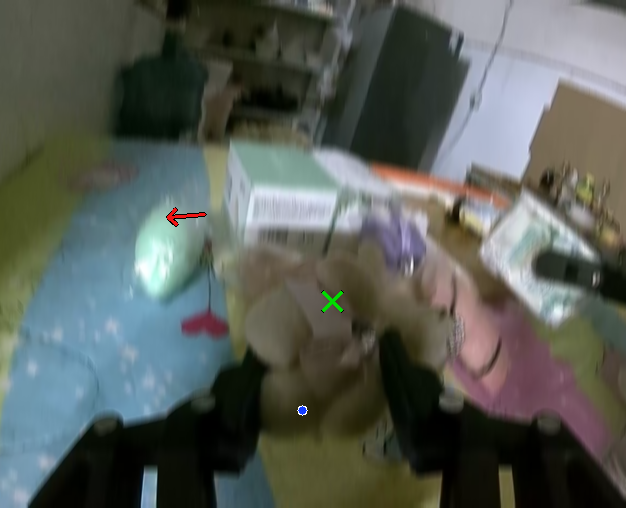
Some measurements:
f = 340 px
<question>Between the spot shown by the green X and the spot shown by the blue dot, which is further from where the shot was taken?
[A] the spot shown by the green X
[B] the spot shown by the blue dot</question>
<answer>[A] the spot shown by the green X</answer>
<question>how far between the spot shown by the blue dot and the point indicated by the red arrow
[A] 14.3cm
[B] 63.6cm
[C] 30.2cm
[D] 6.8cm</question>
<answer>[A] 14.3cm</answer>
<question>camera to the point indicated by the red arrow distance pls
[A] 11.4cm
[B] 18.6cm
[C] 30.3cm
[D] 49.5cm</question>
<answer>[B] 18.6cm</answer>
